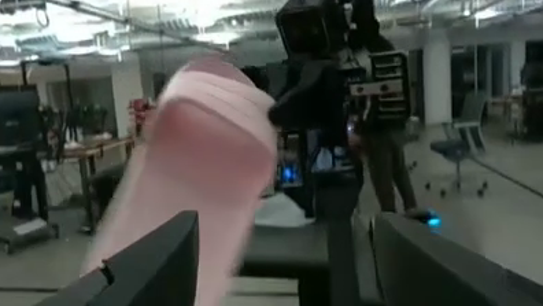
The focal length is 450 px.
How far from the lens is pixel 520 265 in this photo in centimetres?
292.8

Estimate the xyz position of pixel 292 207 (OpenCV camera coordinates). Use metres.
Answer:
(0.054, 0.143, 1.170)

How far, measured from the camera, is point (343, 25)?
40.2 cm

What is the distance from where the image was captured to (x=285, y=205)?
1.18 metres

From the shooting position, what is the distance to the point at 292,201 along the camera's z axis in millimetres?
1196

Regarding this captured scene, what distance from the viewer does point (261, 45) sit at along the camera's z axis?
15.158 ft

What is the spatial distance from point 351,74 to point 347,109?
0.03 m

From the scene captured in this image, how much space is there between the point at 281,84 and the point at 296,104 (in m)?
0.03

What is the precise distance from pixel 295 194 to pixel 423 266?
1.14 metres

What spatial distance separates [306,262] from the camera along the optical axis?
3.028ft

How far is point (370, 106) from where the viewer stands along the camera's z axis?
38.1 cm

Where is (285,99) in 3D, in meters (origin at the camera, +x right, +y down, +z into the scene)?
(0.011, -0.041, 0.342)

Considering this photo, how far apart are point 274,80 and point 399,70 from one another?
0.349 feet

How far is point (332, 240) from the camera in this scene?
2.237 ft

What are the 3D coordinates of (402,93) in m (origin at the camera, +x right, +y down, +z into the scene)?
(0.109, -0.049, 0.377)

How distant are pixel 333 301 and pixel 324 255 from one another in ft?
0.98

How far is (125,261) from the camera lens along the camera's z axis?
0.246 feet
